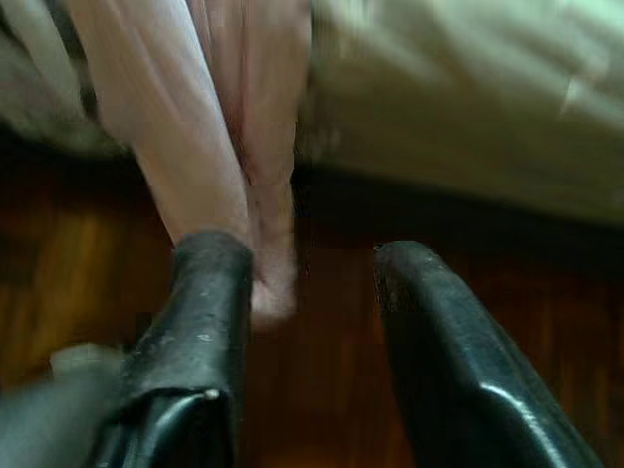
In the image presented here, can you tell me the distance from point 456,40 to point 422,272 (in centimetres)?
31.0

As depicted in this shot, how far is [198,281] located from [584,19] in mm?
406

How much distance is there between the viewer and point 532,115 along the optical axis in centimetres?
37.7

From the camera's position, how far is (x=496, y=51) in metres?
0.328

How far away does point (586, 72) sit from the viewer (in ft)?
1.129

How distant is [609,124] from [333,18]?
29.2 centimetres

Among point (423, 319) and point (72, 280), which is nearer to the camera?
point (423, 319)

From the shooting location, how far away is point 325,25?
304 mm

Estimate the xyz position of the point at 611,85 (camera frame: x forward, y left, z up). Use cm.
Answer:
(35.2, -26.9, 13.3)

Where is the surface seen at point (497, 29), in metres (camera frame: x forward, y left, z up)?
(0.321, -0.153, 0.169)

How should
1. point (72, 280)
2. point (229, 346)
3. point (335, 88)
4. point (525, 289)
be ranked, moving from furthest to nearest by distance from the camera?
point (525, 289) > point (72, 280) > point (335, 88) > point (229, 346)

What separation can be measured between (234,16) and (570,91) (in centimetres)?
30.0

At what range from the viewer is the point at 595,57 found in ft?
1.111

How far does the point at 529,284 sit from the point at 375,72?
0.692 meters

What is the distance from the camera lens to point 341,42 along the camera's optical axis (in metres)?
0.314

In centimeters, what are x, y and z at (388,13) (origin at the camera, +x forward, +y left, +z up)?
(30.6, -6.0, 17.3)

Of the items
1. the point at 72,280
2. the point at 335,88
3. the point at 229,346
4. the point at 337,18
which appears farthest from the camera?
the point at 72,280

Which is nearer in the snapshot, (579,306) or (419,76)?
(419,76)

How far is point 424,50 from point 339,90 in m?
0.079

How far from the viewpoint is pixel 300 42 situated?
0.308 meters

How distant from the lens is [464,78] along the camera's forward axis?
1.122ft

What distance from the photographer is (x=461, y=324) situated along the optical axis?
0.064 meters

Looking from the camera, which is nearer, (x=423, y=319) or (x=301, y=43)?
(x=423, y=319)
